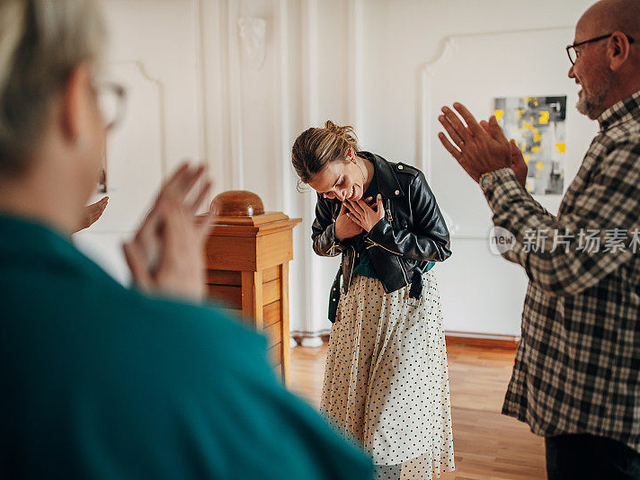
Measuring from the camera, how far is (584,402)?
55.9 inches

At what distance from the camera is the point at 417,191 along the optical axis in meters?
2.58

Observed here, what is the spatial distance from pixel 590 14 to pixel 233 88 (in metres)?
4.27

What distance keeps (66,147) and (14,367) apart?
189 mm

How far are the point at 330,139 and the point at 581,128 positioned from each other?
3129mm

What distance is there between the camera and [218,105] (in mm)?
5596

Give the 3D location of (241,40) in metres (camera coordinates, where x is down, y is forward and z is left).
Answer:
(-1.73, 5.35, 0.68)

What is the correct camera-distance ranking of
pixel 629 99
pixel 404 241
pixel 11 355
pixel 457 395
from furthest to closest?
1. pixel 457 395
2. pixel 404 241
3. pixel 629 99
4. pixel 11 355

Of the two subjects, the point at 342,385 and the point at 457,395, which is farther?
the point at 457,395

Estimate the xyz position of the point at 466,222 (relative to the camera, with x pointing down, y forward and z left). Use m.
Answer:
(-0.15, 5.18, -1.24)

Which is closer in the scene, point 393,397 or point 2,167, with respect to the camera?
point 2,167

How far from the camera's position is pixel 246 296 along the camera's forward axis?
9.22 feet

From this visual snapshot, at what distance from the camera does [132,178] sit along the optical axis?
611 cm

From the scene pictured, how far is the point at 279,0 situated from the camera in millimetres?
5185

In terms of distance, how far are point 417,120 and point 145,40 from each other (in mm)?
2755

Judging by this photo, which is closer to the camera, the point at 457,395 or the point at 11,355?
the point at 11,355

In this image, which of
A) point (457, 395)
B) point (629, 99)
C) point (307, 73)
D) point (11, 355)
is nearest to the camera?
point (11, 355)

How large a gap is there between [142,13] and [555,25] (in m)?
3.74

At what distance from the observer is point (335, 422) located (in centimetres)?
270

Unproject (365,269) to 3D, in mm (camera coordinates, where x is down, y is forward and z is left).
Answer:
(123, 2589, -191)

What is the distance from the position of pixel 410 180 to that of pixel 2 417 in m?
2.24

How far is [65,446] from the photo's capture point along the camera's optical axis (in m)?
0.44

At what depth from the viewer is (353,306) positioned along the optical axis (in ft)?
8.55
